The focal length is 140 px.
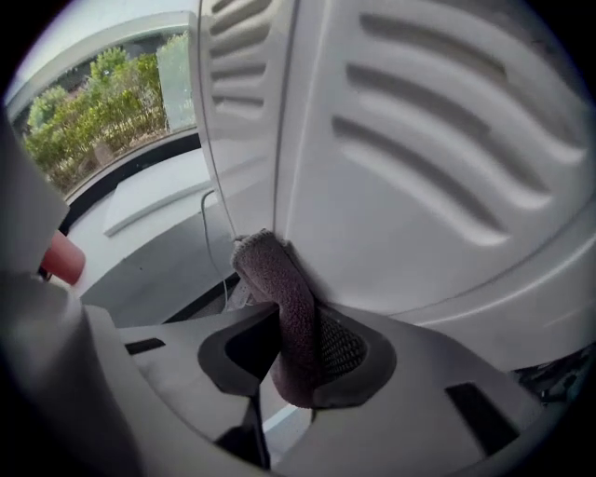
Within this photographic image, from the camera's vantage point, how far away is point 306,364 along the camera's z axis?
0.223 ft

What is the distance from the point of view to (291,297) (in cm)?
7.2

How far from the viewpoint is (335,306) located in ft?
0.240

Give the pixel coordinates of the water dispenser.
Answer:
(420, 157)

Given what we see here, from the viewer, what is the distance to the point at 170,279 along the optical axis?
0.771 ft

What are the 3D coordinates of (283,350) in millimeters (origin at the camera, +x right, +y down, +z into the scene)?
(-9, 70, 71)

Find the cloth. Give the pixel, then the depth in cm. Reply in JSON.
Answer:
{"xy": [277, 285], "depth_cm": 7.4}

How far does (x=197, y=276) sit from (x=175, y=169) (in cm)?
26.4

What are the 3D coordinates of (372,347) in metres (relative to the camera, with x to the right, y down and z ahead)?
(0.026, 0.041, 0.039)

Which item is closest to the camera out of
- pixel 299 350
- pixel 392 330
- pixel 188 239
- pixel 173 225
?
pixel 392 330

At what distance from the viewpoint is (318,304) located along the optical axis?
7.7cm

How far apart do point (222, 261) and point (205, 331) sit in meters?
0.329

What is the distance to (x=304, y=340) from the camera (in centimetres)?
7.0

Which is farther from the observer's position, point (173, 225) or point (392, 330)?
point (173, 225)

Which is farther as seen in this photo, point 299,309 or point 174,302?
point 174,302

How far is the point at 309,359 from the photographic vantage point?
0.224 ft

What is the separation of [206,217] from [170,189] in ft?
0.344

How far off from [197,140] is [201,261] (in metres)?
0.346

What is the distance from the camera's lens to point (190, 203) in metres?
0.210
